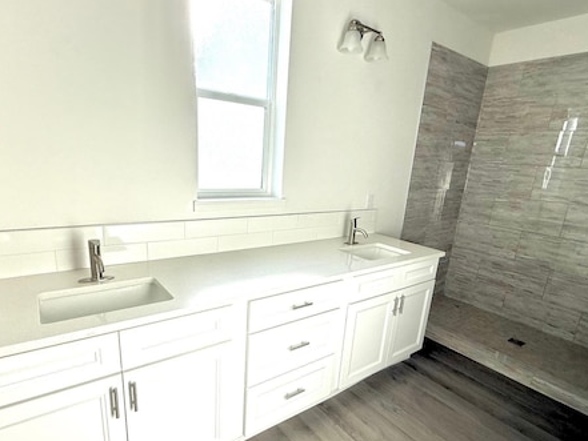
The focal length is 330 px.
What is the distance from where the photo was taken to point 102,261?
4.66 ft

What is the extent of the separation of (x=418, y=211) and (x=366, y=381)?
5.16ft

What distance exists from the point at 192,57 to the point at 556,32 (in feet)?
9.50

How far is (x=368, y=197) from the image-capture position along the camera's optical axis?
2.64 metres

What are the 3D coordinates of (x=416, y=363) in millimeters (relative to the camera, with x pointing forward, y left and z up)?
(2479, -935, -1102)

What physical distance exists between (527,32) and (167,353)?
12.0ft

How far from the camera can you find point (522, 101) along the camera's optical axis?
10.1 feet

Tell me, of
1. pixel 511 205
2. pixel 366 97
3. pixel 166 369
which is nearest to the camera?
pixel 166 369

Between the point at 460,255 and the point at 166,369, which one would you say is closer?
the point at 166,369

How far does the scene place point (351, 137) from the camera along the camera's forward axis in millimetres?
2420

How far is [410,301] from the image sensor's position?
7.36 feet

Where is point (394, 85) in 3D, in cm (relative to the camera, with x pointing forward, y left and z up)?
(258, -72, 96)

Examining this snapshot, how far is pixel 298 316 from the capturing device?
1.60m

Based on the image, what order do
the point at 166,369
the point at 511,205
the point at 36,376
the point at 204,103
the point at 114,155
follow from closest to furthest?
the point at 36,376 < the point at 166,369 < the point at 114,155 < the point at 204,103 < the point at 511,205

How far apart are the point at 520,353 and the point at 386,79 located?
228 cm

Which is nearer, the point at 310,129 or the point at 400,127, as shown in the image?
the point at 310,129

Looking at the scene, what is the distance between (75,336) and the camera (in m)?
1.00

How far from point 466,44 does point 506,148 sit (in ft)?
3.15

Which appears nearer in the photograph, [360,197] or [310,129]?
[310,129]

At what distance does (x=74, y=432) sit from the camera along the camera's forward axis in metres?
1.05

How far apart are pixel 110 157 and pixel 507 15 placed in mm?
3111

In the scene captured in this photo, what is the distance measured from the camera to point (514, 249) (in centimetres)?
309

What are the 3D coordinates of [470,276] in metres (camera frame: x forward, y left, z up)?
(3.37, -1.77, -0.59)
